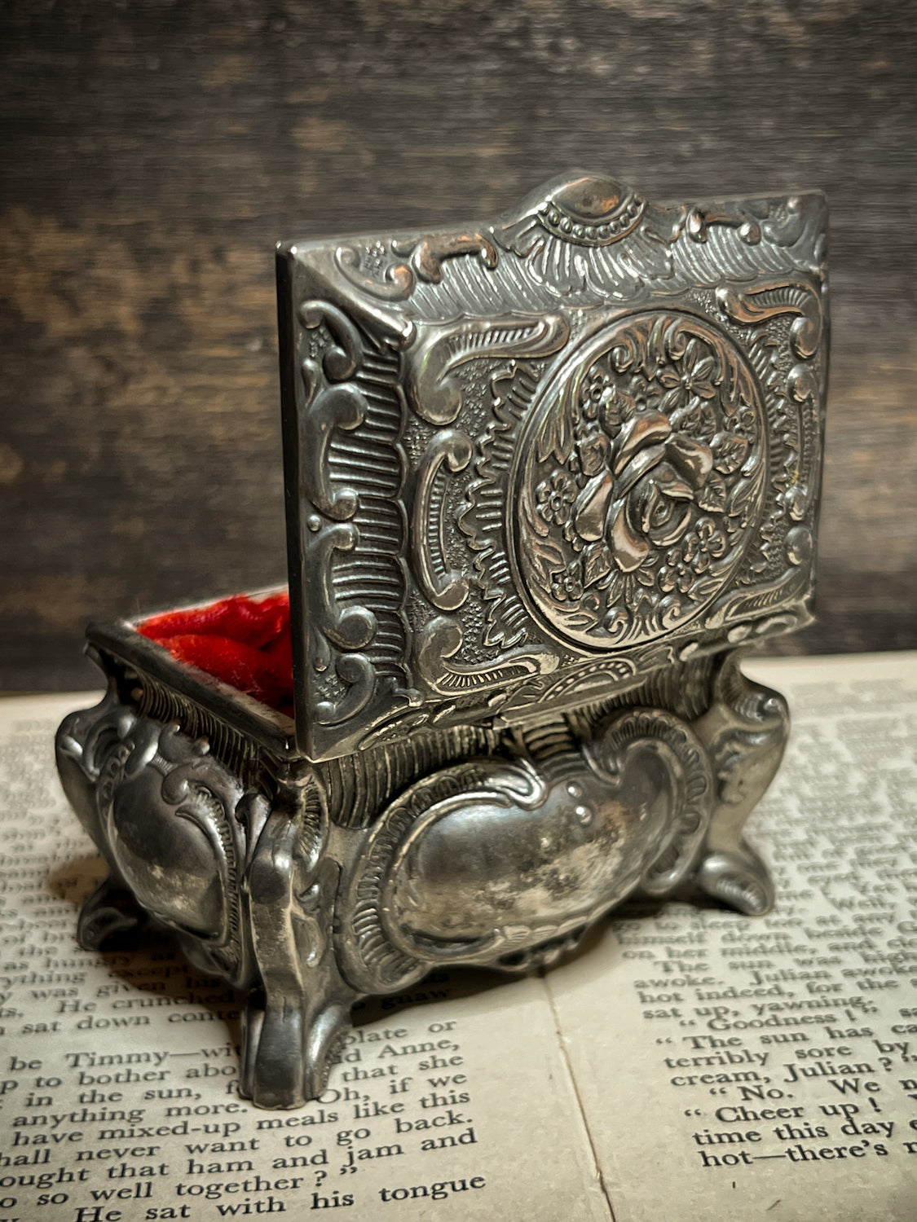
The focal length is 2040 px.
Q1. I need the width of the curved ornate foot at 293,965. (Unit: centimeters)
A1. 1.0 cm

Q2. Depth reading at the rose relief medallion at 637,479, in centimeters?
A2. 26.5 cm

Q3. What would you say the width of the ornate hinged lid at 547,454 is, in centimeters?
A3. 8.6 cm

